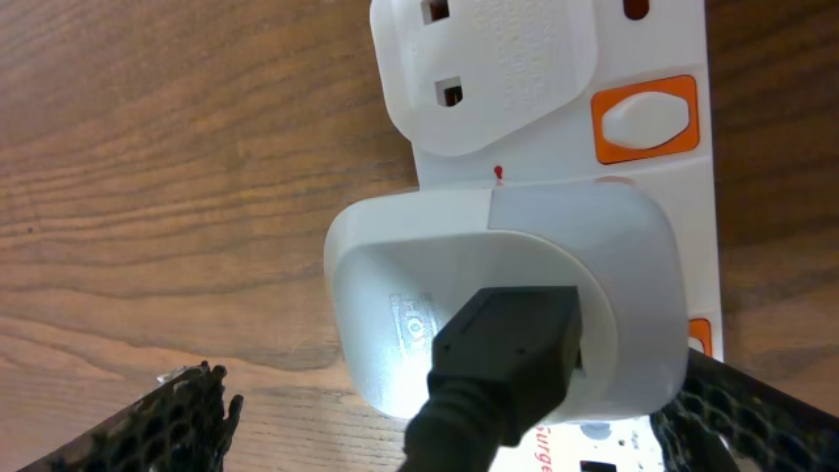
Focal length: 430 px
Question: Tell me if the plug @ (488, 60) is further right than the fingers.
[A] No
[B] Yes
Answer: [B] Yes

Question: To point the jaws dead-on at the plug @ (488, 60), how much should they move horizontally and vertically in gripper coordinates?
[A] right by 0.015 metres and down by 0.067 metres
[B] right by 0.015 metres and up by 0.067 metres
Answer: [B] right by 0.015 metres and up by 0.067 metres

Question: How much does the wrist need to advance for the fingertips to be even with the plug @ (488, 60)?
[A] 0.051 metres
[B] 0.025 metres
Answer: [B] 0.025 metres

